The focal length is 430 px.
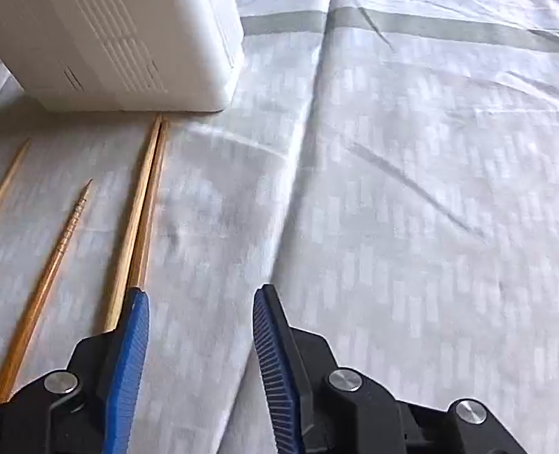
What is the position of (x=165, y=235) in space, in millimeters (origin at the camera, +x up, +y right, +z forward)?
(-4, -53, 193)

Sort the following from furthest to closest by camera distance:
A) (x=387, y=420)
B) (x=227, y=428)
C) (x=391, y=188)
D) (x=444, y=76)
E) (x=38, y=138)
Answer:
(x=38, y=138) → (x=444, y=76) → (x=391, y=188) → (x=227, y=428) → (x=387, y=420)

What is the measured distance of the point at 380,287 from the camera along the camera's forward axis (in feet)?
0.557

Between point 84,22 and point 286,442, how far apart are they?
0.189 metres

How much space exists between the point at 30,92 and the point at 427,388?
0.270 m

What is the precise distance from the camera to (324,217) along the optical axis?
18.7cm

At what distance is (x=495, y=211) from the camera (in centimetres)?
17.8

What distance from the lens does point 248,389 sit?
0.515 ft

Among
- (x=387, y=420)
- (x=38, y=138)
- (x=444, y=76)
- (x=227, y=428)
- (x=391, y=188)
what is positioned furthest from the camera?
(x=38, y=138)

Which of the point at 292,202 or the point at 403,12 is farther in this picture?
the point at 403,12

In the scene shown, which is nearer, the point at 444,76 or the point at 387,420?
the point at 387,420

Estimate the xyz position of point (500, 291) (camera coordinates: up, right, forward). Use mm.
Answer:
(-28, 94, 161)

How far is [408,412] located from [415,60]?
0.663ft

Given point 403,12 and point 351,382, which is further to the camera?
point 403,12

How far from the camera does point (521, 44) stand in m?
0.222

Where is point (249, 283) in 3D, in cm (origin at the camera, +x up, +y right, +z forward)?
(-2.3, -1.2, 17.8)

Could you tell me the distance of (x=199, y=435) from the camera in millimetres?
150

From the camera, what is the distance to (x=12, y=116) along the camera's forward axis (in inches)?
9.99

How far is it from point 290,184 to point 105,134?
0.376 ft

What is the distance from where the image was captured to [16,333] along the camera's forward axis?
176 mm

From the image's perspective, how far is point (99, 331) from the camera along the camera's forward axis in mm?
174

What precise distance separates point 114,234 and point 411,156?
0.148 m

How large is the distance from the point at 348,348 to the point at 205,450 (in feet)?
0.220
